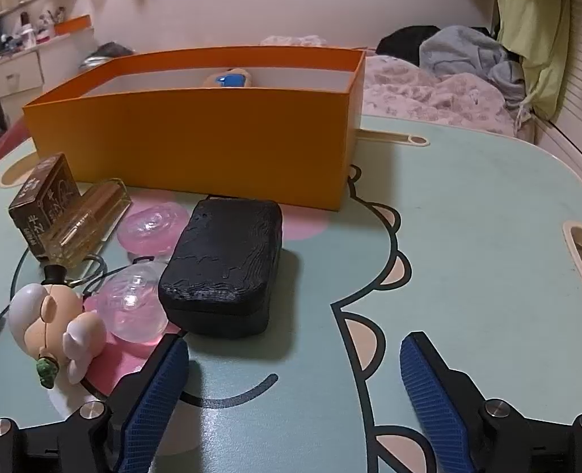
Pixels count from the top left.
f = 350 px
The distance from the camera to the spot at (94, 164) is 0.21 m.
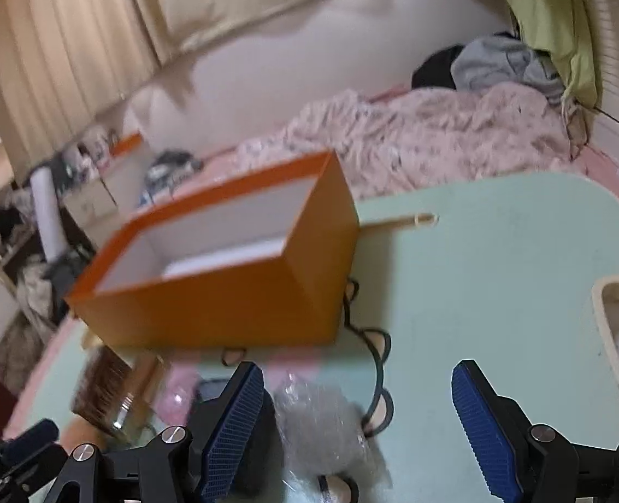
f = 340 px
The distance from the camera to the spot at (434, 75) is 1.10 m.
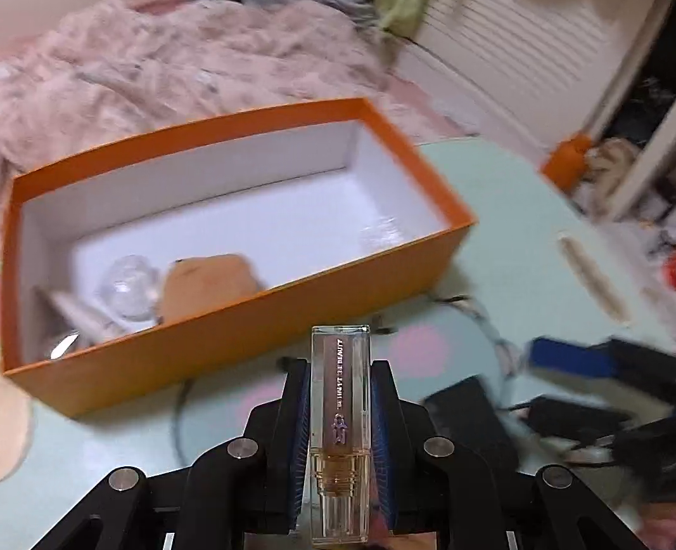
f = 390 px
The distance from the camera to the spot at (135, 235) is 0.24 m.
